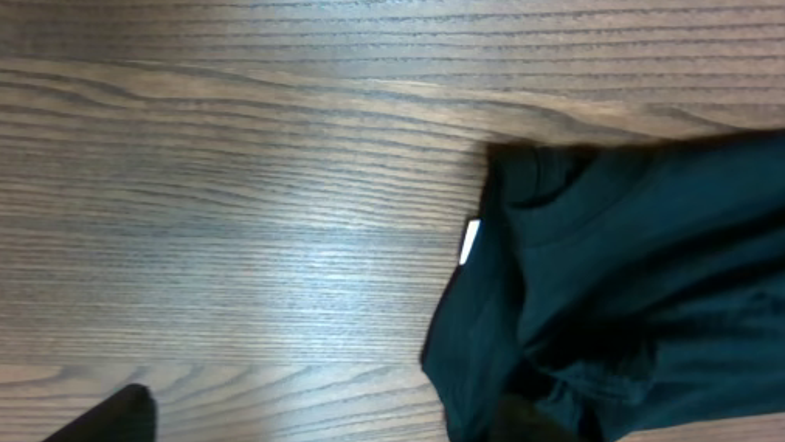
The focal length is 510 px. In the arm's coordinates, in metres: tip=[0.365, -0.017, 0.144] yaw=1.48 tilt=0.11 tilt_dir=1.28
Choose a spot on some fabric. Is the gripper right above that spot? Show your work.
Fabric: at (629, 310)
Going straight down, the gripper lands at: (287, 154)
Error right in the image ≈ 0.195 m
Error up in the image ≈ -0.098 m
Image right, in the arm's axes = (cos(yaw), sin(yaw)) = (cos(1.48), sin(1.48)) = (0.091, 0.996)
Image up, in the arm's axes = (-sin(yaw), cos(yaw)) = (-0.996, 0.091)
Move = error right * image right + error up * image up = 0.195 * (0.091, 0.996) + (-0.098) * (-0.996, 0.091) = (0.115, 0.185) m
Target = tip + move = (0.365, -0.017) + (0.115, 0.185) = (0.480, 0.168) m
Length of the move = sqrt(0.115^2 + 0.185^2) = 0.218 m
Lined up (within 0.02 m)? 0.218 >= 0.02, so no
